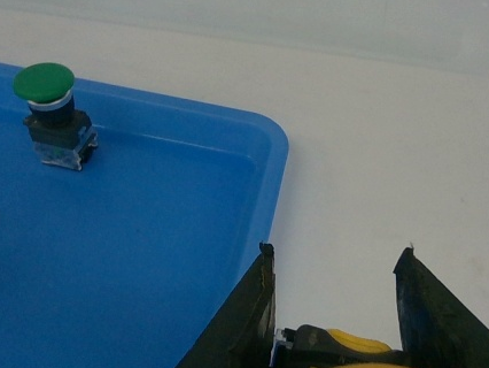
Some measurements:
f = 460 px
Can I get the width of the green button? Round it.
About 4 cm.
